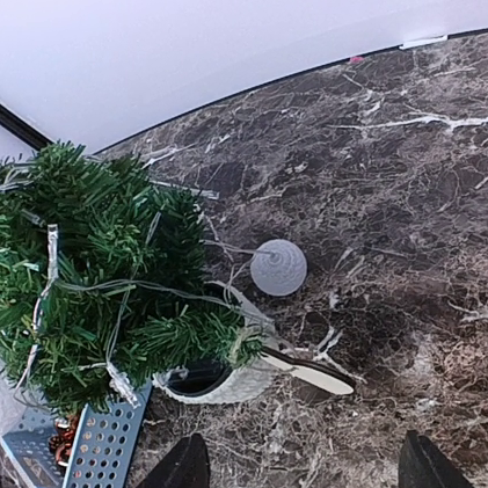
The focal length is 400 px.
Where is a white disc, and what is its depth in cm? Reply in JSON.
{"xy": [278, 263], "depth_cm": 33.4}
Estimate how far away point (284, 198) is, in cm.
42.3
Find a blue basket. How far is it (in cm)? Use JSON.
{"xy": [89, 486], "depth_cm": 31.9}
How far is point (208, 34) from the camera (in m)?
0.503
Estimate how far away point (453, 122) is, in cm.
35.9
